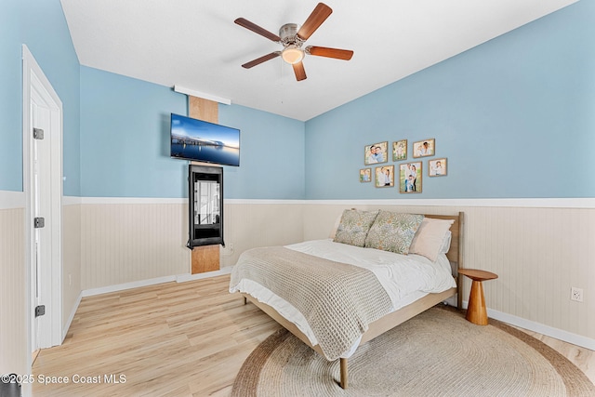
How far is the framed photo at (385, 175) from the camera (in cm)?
351.1
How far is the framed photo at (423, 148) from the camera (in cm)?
306.8
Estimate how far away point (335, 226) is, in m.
3.616
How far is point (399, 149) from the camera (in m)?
3.318
